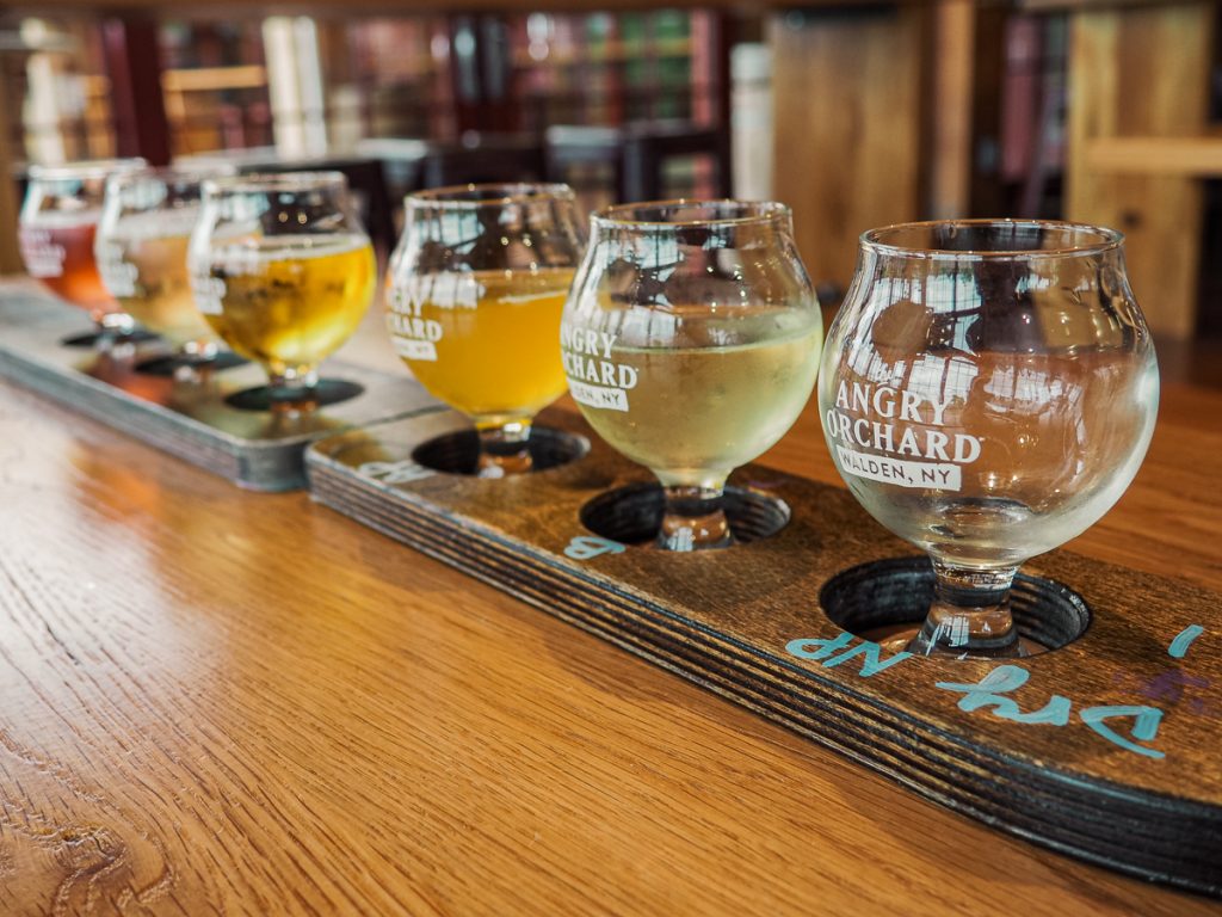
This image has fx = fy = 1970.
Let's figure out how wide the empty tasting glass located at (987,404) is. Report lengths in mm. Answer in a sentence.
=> To grasp the empty tasting glass located at (987,404), the gripper must open about 69 mm.
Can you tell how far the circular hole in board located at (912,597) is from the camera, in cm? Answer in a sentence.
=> The circular hole in board located at (912,597) is at a depth of 47.6 cm.
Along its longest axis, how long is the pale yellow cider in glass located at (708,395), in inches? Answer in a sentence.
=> In real life, the pale yellow cider in glass located at (708,395) is about 2.3 in long.
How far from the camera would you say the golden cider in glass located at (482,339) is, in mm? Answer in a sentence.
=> Relative to the camera, the golden cider in glass located at (482,339) sits at a depth of 550 mm.
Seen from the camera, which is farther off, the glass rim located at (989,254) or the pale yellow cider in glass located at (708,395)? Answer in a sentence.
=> As for the glass rim located at (989,254) and the pale yellow cider in glass located at (708,395), the farther away is the pale yellow cider in glass.
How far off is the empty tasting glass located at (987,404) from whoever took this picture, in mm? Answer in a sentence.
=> In this image, the depth of the empty tasting glass located at (987,404) is roughly 401 mm.
